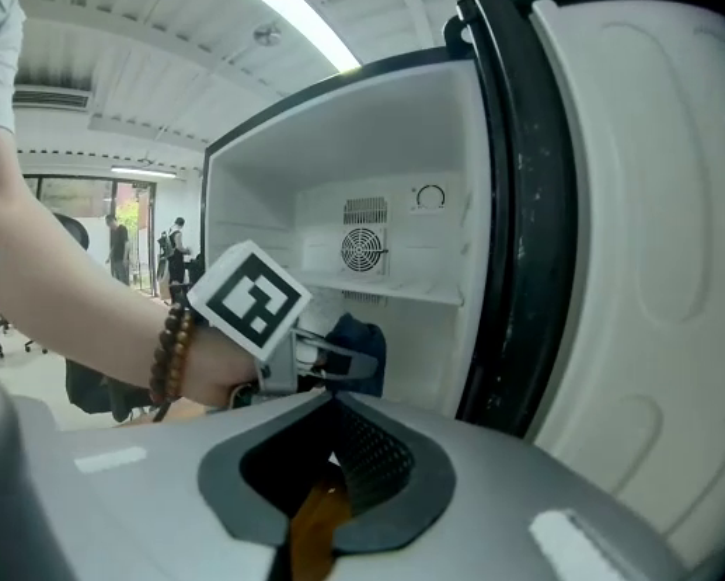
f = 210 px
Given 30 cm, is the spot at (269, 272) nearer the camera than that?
Yes.

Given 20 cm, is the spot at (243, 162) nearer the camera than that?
No.

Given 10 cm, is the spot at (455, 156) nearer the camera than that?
No.

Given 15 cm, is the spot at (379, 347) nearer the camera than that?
No.

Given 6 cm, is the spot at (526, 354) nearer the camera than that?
No.

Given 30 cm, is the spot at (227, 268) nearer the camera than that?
Yes.

